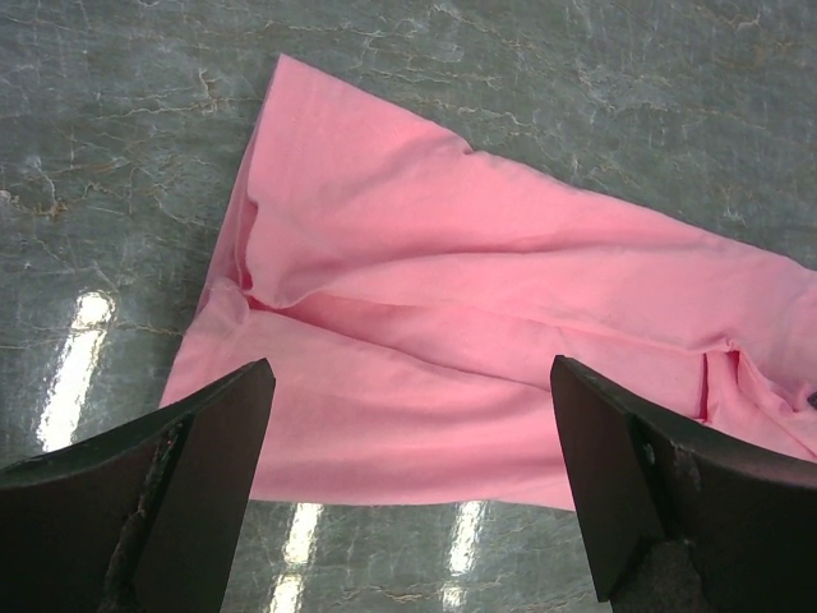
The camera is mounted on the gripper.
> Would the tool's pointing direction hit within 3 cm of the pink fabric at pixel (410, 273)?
Nope.
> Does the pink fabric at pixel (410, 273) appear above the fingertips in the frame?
Yep.
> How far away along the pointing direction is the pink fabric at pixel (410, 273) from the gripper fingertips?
0.110 m.
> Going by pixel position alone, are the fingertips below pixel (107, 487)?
Nope.
